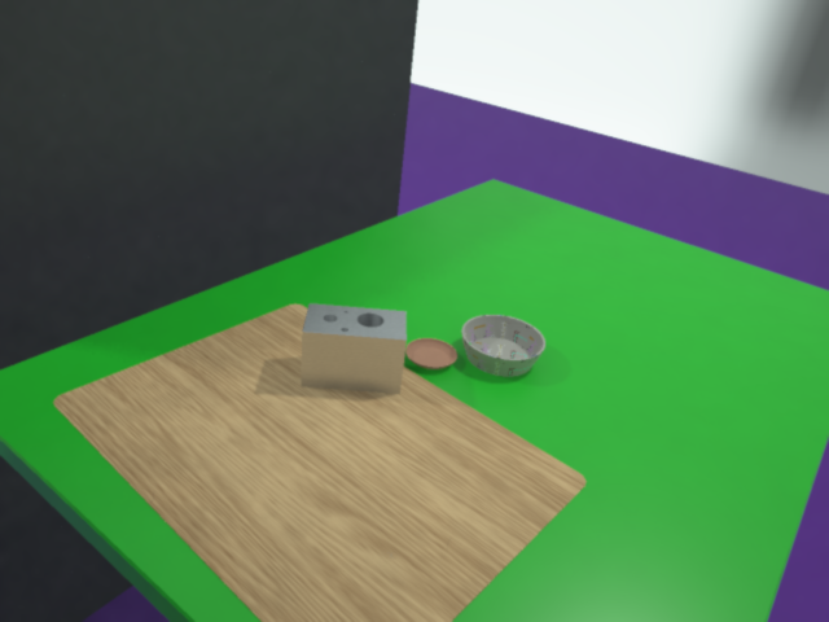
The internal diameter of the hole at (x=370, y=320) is 0.029 m.
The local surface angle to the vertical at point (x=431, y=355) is 90 degrees.
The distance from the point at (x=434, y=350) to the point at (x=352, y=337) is 0.148 m.
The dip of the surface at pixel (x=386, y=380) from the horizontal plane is 90 degrees.
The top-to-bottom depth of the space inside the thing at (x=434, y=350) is 0.008 m.
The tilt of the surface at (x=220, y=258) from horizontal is 90 degrees.
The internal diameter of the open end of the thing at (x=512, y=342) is 0.096 m.
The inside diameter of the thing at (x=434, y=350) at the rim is 0.059 m.
